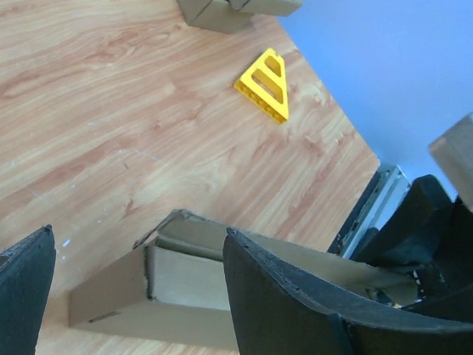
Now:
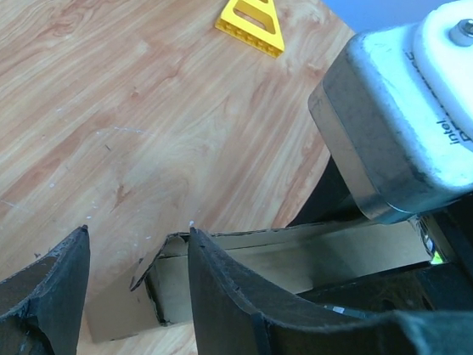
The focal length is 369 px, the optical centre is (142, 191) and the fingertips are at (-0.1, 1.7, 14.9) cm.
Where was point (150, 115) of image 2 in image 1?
[166, 147]
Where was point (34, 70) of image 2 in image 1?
[76, 86]
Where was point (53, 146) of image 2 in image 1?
[81, 153]
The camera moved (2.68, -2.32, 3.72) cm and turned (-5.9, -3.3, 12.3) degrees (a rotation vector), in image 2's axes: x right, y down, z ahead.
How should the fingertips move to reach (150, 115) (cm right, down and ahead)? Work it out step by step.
Same point in image 1: (166, 147)
Lens distortion: small
With the camera's turn undone = (166, 147) rotated by (5.9, 3.3, -12.3) degrees = (174, 101)
Parallax in x = 174 − 150 = 24 px
Pixels from centre = 174 − 142 = 32 px
Depth = (focal length × move right − pixels from centre × move ahead) ÷ parallax = (369 × 2.68 − 32 × 3.72) ÷ 24 = (988.92 − 119.04) ÷ 24 = 869.88 ÷ 24 = 36.2 cm
Right of the camera = (x − centre x) × depth ÷ focal length = (150 − 142) × 36.2 ÷ 369 = 0.8 cm
Down from the camera = (y − centre y) × depth ÷ focal length = (115 − 191) × 36.2 ÷ 369 = -7.5 cm
From the fingertips = (right, down, depth) − fingertips = (0.8, -7.5, 36.2) − (-0.1, 1.7, 14.9) = (0.9, -9.2, 21.3) cm
Between the fingers? no
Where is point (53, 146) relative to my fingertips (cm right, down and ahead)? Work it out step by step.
Same point in image 1: (81, 153)
Lens distortion: small
With the camera's turn undone = (81, 153) rotated by (5.9, 3.3, -12.3) degrees = (91, 127)
Parallax in x = 91 − 53 = 38 px
Pixels from centre = 91 − 142 = -51 px
Depth = (focal length × move right − pixels from centre × move ahead) ÷ parallax = (369 × 2.68 − (-51) × 3.72) ÷ 38 = (988.92 − (-189.72)) ÷ 38 = 1178.64 ÷ 38 = 31.0 cm
Right of the camera = (x − centre x) × depth ÷ focal length = (53 − 142) × 31.0 ÷ 369 = -7.5 cm
Down from the camera = (y − centre y) × depth ÷ focal length = (146 − 191) × 31.0 ÷ 369 = -3.8 cm
From the fingertips = (right, down, depth) − fingertips = (-7.5, -3.8, 31.0) − (-0.1, 1.7, 14.9) = (-7.4, -5.5, 16.1) cm
Between the fingers? no
